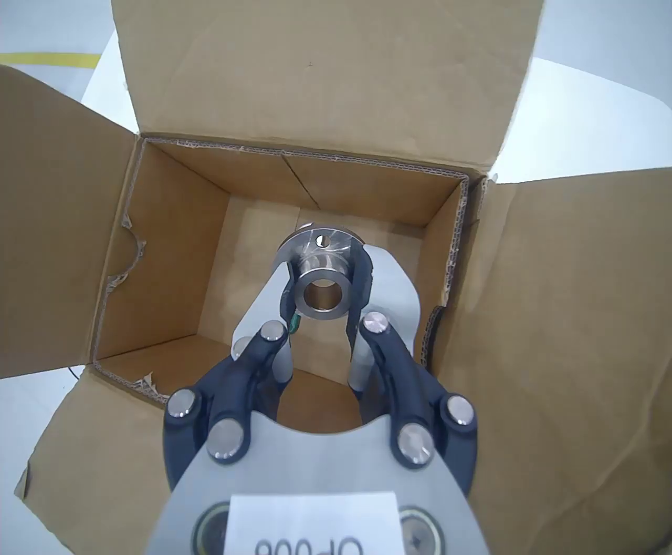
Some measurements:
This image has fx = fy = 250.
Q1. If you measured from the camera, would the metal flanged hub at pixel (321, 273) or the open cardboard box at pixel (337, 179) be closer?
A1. The metal flanged hub

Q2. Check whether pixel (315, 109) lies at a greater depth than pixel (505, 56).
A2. Yes

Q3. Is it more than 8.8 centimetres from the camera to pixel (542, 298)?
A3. Yes

